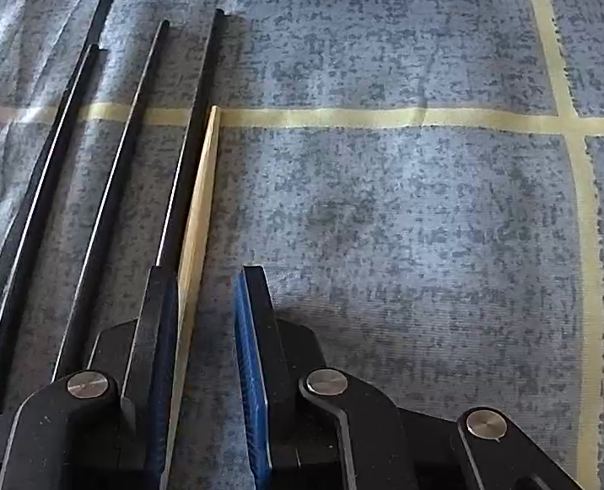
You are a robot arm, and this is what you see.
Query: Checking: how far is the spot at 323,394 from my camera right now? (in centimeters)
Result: Depth: 8.2 cm.
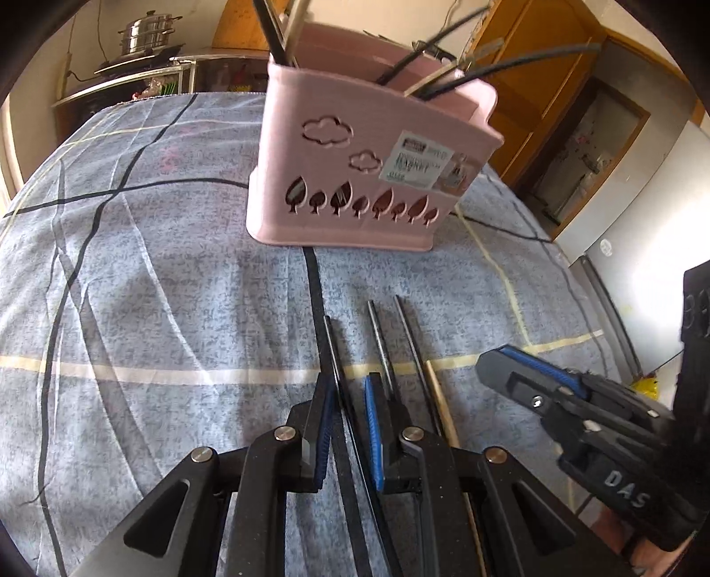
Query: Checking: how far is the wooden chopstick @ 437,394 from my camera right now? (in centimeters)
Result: Depth: 14.2 cm.
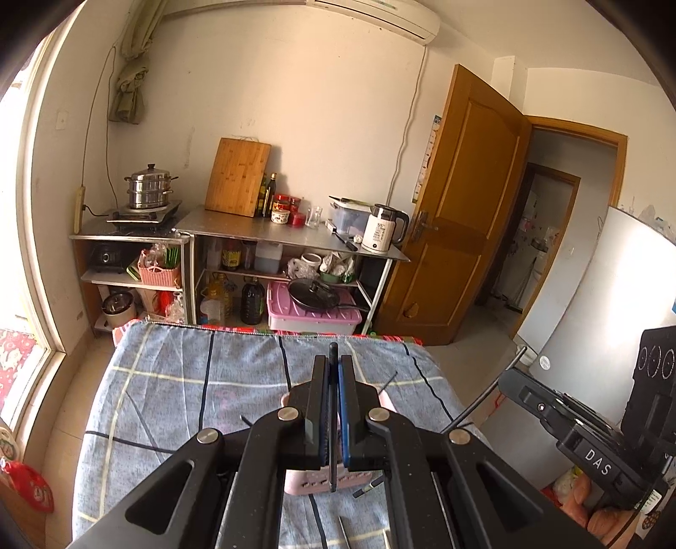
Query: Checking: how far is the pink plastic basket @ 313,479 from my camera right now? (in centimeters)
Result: Depth: 28.2 cm.
